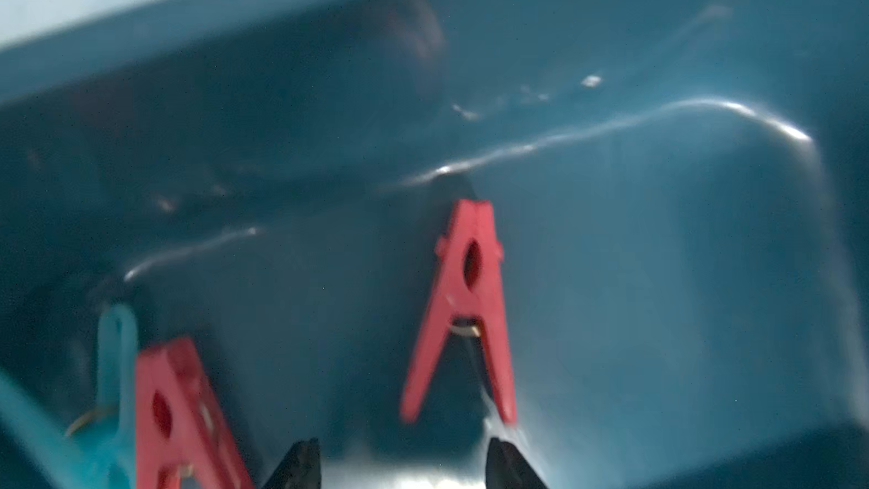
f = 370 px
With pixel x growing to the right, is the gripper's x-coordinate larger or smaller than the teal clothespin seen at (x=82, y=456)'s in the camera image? larger
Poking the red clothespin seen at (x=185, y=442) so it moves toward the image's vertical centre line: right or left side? left
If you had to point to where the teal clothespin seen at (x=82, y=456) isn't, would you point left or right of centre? right
